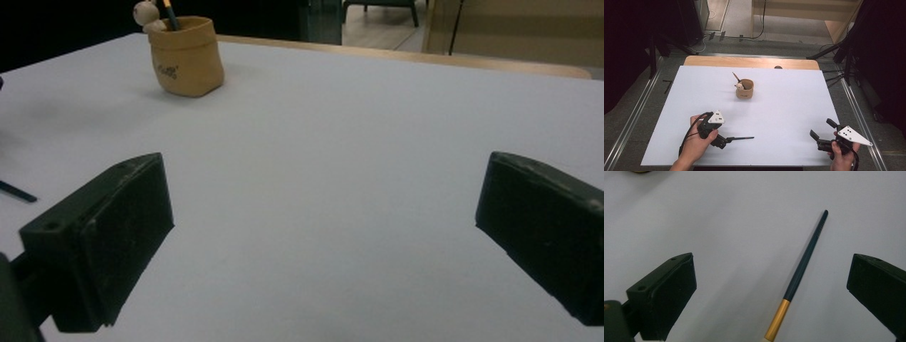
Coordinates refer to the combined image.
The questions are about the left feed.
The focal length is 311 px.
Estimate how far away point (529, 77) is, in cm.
34.6
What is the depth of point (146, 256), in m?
0.076
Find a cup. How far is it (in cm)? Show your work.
Location: (186, 59)
Edge pixels: (152, 64), (219, 49)
Size in pixels = √((219 - 152)² + (64 - 49)²) = 69 px
True size ≈ 8.1 cm
Distance = focal length · true size / size in pixels = 311 · 8.1 / 69 = 36.5 cm
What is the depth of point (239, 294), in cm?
16.6
